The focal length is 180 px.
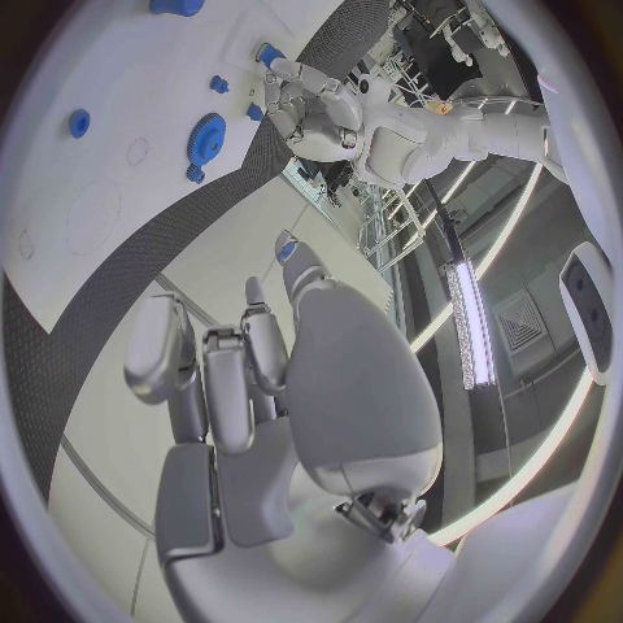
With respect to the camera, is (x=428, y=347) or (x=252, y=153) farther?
(x=428, y=347)

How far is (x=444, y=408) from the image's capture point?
1.566 metres

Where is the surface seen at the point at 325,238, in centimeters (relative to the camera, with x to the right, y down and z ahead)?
(14.8, -44.1, 127.0)

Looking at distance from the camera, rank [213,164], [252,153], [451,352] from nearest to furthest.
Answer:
[213,164]
[252,153]
[451,352]

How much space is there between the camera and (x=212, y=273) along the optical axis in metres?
0.774

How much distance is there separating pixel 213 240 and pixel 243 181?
1.561ft

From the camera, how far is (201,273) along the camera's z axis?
0.740 m

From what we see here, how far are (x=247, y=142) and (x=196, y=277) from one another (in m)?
0.603

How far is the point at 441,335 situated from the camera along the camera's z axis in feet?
6.547

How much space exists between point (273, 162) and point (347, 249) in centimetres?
91.2

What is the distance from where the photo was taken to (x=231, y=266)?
84.6 centimetres

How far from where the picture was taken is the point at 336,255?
130.5 cm

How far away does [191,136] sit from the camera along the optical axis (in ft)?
0.482

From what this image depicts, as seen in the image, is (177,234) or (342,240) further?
(342,240)

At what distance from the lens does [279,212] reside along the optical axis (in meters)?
1.102

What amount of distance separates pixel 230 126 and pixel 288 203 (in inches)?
40.75

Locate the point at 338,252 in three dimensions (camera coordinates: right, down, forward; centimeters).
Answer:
(25.0, -36.3, 130.5)

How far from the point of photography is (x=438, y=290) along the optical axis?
84.76 inches

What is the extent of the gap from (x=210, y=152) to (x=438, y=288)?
288.4cm

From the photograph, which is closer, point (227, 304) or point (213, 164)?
point (213, 164)

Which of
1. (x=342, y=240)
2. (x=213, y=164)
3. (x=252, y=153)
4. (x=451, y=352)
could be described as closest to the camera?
(x=213, y=164)

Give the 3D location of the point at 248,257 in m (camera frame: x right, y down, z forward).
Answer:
(-0.312, -0.237, 0.917)

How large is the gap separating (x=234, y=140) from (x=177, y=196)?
0.423ft
